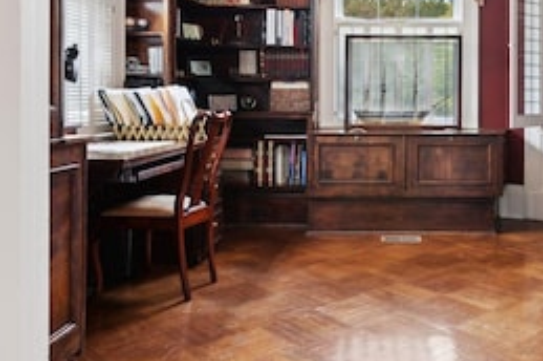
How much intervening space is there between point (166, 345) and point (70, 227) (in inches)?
41.9

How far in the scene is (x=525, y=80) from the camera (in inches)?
191

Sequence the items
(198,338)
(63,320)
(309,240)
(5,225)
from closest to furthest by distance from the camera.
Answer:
(5,225)
(63,320)
(198,338)
(309,240)

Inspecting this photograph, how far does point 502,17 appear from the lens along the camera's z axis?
5083mm

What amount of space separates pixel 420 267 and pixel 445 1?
2680 millimetres

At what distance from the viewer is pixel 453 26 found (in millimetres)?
5254

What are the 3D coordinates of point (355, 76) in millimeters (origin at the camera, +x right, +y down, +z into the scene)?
(806, -983, 5445)

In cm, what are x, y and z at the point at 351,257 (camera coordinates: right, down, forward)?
(61, 54, 435)

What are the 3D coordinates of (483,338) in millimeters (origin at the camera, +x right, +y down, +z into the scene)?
(1010, 741, 2763)

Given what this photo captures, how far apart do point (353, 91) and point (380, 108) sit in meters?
0.30

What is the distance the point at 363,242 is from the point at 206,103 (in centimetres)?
189

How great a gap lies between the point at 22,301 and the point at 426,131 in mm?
4088

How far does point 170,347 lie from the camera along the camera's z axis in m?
2.94

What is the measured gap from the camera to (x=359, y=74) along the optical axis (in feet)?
17.8

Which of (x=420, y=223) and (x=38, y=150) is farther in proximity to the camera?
(x=420, y=223)

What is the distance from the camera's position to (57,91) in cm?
193

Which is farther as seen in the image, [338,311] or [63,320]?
[338,311]

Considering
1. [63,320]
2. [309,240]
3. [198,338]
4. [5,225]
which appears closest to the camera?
[5,225]

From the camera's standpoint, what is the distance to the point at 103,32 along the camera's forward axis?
4.22 meters

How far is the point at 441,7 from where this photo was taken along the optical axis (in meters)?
5.28

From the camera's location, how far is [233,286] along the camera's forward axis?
379cm

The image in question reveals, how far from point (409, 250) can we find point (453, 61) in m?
1.94

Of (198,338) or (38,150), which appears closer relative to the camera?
(38,150)
